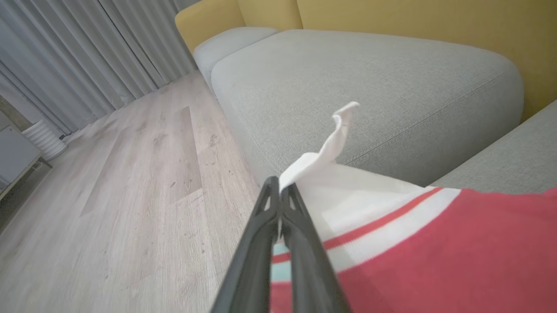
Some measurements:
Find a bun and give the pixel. I can't answer that: there isn't a bun in the photo.
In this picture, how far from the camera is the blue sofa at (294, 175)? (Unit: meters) I don't see the blue sofa anywhere in the frame.
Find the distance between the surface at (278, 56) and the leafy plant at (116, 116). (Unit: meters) I don't see the leafy plant anywhere in the frame.
Locate the grey sofa with one point. (369, 86)
